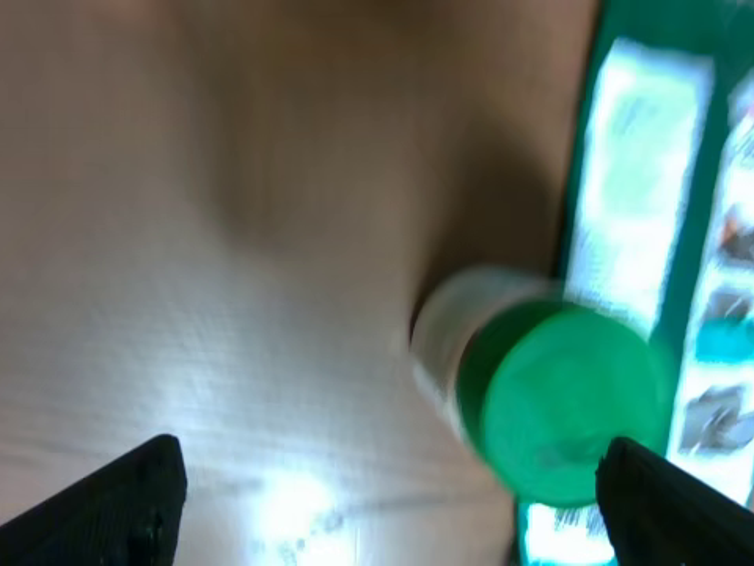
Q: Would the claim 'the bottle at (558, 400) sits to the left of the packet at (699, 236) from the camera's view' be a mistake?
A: No.
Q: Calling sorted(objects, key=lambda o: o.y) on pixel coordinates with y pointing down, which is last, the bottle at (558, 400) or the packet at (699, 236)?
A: The bottle.
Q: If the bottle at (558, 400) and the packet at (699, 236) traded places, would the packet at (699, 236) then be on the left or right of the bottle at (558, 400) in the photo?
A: Left.
